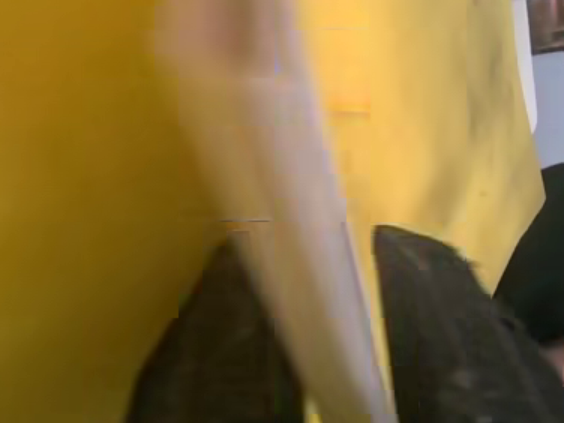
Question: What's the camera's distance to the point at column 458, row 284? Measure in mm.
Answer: The camera is 73 millimetres from the point at column 458, row 284.

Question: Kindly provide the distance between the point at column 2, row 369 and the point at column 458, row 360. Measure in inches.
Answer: About 2.0 inches apart.

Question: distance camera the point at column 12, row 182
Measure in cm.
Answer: Close to 6.9 centimetres.

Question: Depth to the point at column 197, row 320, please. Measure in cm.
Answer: Around 6.8 centimetres.

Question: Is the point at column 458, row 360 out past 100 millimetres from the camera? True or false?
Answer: False

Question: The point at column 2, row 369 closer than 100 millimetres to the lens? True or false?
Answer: True

